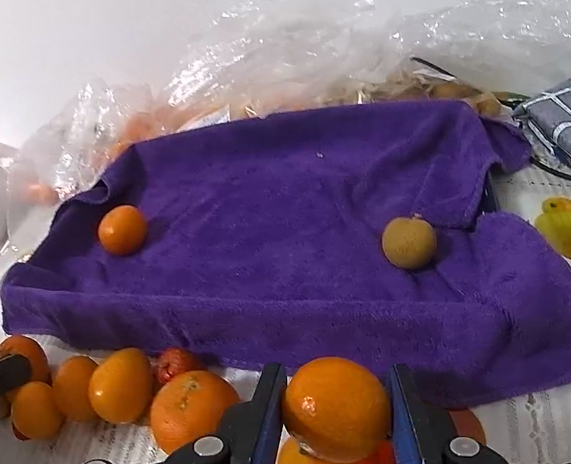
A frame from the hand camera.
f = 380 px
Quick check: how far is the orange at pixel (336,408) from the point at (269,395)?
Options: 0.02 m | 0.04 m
0.02 m
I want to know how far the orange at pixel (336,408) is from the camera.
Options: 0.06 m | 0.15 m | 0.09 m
0.09 m
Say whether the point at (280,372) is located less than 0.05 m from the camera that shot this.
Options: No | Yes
No
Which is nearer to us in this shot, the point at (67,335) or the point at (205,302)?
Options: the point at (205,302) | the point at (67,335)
the point at (205,302)
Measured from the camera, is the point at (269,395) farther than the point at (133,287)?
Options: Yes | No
No
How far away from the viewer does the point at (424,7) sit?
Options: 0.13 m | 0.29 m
0.29 m
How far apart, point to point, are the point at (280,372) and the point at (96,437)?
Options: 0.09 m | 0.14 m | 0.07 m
0.14 m
